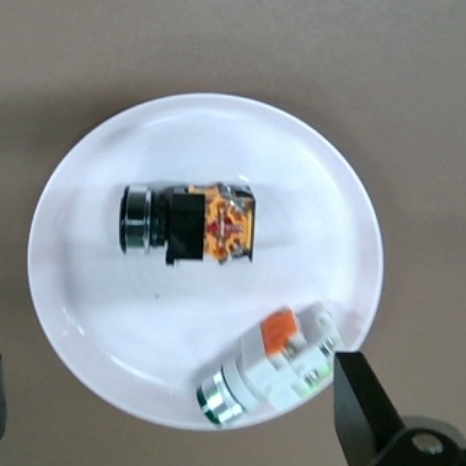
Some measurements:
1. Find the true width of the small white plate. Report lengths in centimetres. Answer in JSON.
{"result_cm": 19}
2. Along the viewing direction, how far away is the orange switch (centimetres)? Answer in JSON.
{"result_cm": 27}
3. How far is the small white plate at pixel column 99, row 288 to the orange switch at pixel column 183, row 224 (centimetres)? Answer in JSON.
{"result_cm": 7}
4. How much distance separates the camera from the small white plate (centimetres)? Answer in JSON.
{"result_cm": 31}
